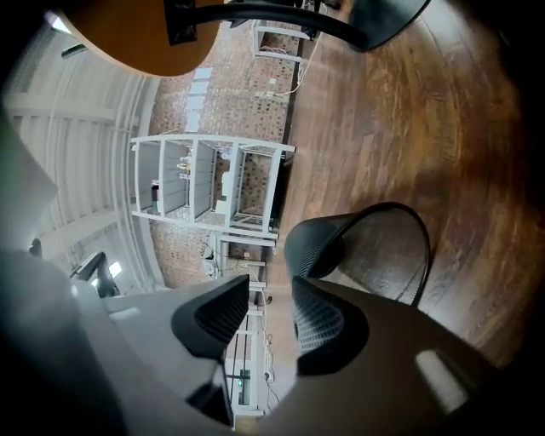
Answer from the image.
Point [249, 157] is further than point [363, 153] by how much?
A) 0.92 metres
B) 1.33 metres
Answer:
B
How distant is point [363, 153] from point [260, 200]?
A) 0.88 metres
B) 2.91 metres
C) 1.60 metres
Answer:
C
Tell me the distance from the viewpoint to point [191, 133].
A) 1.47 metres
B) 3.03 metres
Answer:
A
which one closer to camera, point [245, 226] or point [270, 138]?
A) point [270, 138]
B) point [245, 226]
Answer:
A
